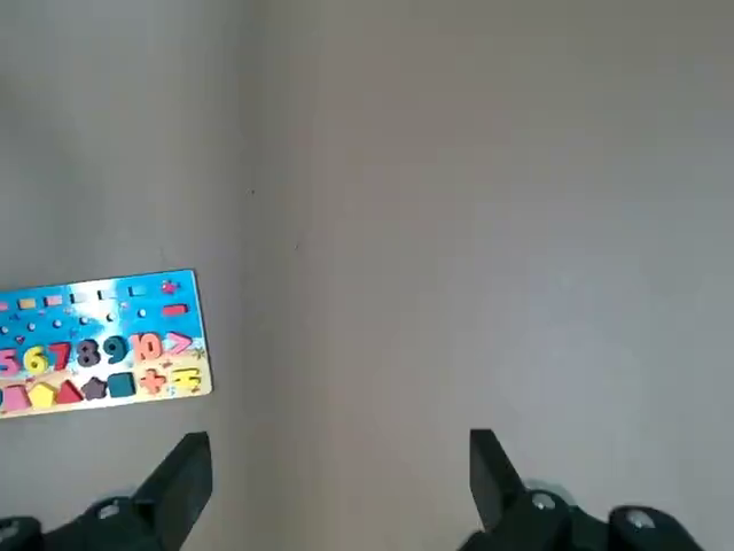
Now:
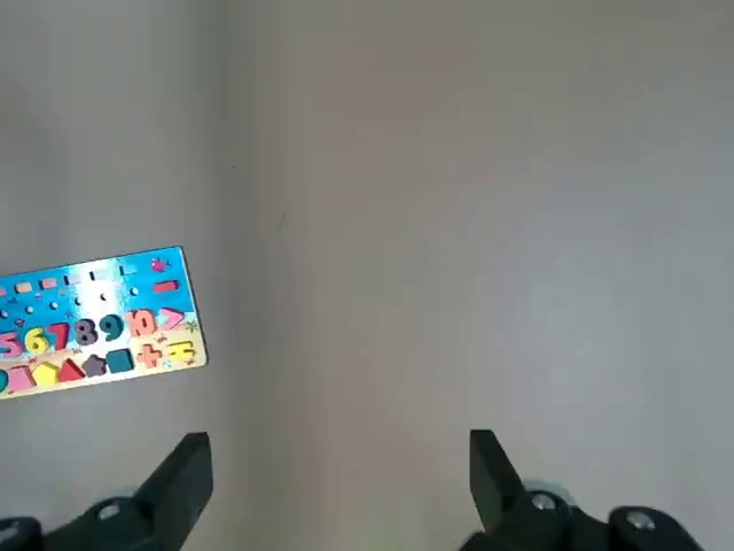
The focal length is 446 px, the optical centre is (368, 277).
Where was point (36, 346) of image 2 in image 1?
[34, 364]
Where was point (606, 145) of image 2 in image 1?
[631, 188]
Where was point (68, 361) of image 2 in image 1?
[67, 382]
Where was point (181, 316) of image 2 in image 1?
[189, 341]
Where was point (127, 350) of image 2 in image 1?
[130, 374]
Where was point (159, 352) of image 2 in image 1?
[164, 378]
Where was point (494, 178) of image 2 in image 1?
[518, 216]
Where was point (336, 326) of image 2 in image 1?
[349, 359]
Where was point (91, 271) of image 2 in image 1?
[98, 290]
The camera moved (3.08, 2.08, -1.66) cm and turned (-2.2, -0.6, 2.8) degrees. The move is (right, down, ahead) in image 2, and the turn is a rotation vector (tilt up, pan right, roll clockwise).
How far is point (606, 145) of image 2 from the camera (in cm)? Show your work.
In image 1: (631, 188)
Lens distortion: small
Without the rotation = (631, 188) rotated by (2.2, 0.6, -2.8) degrees = (635, 156)
Parallax in x = 635 - 606 = 29 px
Pixels from centre = 635 - 368 = 267 px
Depth = (focal length * move right - pixels from centre * move ahead) / parallax = (446 * 3.08 - 267 * (-1.66)) / 29 = (1373.68 - (-443.22)) / 29 = 1816.9 / 29 = 62.7 cm
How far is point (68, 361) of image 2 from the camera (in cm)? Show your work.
In image 1: (67, 382)
Lens distortion: small
Without the rotation = (67, 382) rotated by (2.2, 0.6, -2.8) degrees = (81, 378)
Parallax in y = 378 - 361 = 17 px
Pixels from centre = 378 - 277 = 101 px
Depth = (focal length * move down - pixels from centre * move ahead) / parallax = (446 * 2.08 - 101 * (-1.66)) / 17 = (927.68 - (-167.66)) / 17 = 1095.34 / 17 = 64.4 cm
